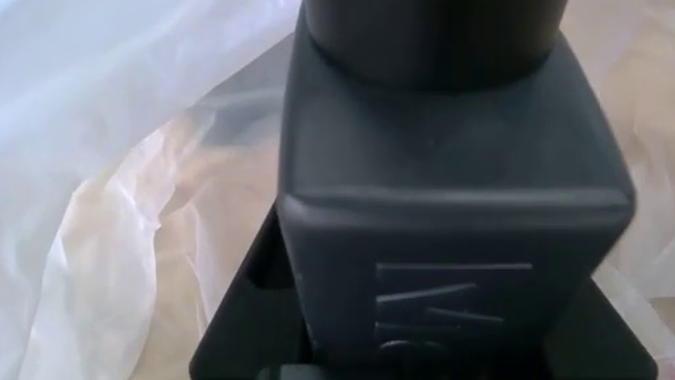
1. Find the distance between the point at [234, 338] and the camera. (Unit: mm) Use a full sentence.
The point at [234, 338] sits 75 mm from the camera.
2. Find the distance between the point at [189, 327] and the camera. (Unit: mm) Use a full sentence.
The point at [189, 327] sits 121 mm from the camera.
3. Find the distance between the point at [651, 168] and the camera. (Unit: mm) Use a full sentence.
The point at [651, 168] sits 133 mm from the camera.
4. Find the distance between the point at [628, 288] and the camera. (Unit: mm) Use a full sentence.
The point at [628, 288] sits 115 mm from the camera.
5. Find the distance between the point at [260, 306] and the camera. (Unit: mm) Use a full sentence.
The point at [260, 306] sits 80 mm from the camera.
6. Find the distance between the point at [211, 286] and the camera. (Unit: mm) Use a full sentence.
The point at [211, 286] sits 128 mm from the camera.
